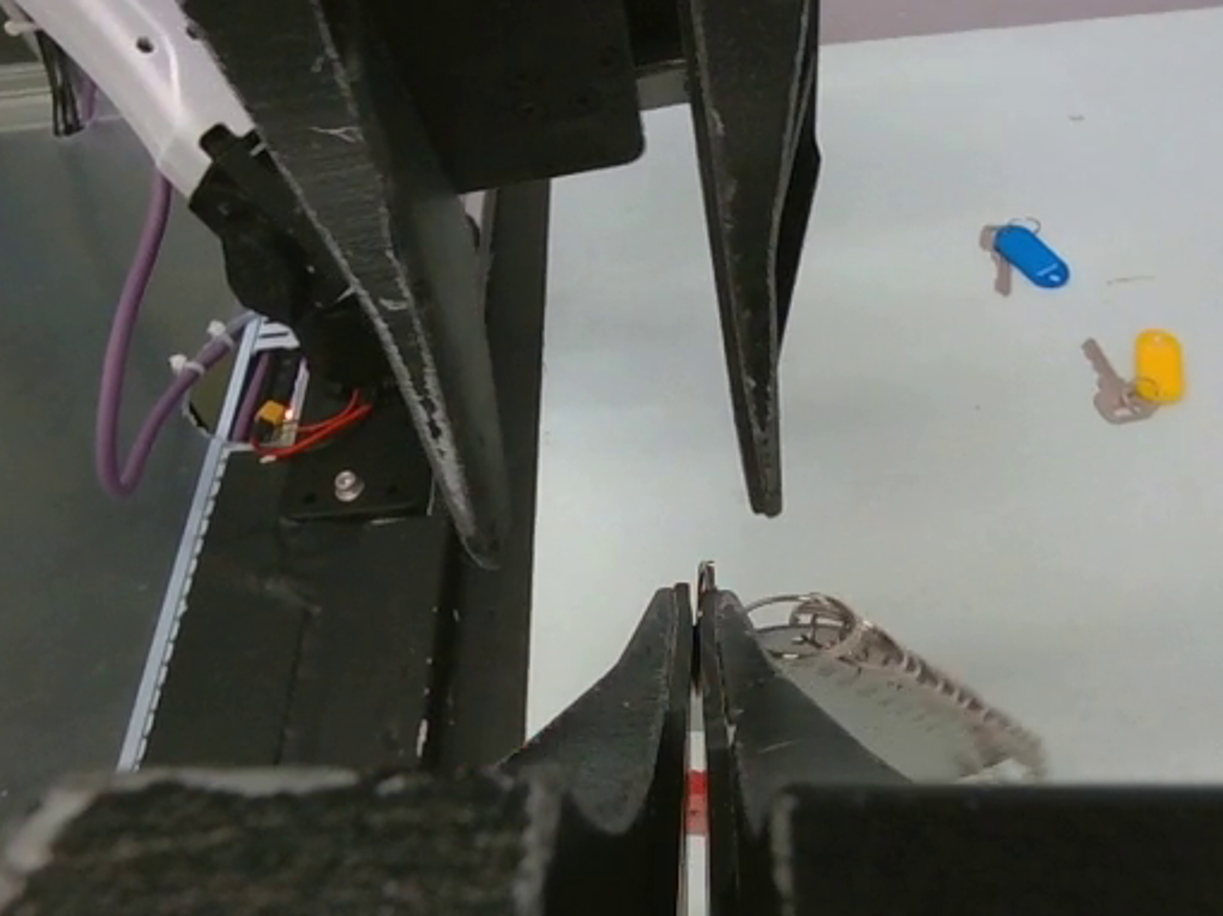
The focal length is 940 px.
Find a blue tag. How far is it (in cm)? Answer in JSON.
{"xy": [1017, 243], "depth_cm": 50.4}
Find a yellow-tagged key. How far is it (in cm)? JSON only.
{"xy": [1157, 353], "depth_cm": 45.8}
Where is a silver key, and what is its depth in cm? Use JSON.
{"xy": [1118, 401], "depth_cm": 44.7}
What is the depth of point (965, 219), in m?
0.524
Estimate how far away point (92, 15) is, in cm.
33.6
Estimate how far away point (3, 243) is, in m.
0.576
